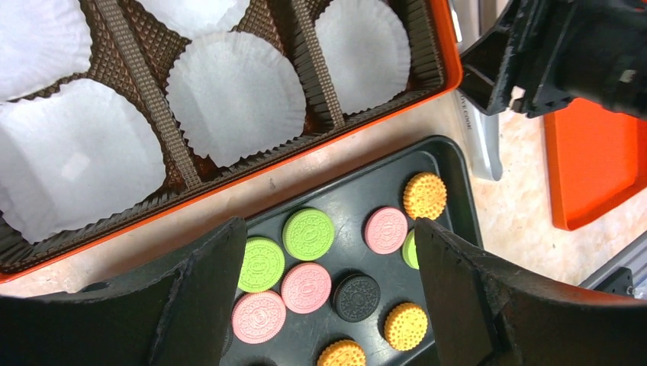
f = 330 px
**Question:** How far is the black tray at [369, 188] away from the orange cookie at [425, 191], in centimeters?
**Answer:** 5.7 cm

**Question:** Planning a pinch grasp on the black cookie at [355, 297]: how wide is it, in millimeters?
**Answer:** 45 mm

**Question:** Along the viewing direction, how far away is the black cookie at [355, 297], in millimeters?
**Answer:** 296 mm

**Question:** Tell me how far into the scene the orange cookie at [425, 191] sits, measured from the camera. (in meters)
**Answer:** 0.316 m

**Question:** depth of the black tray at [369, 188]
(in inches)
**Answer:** 11.9 in

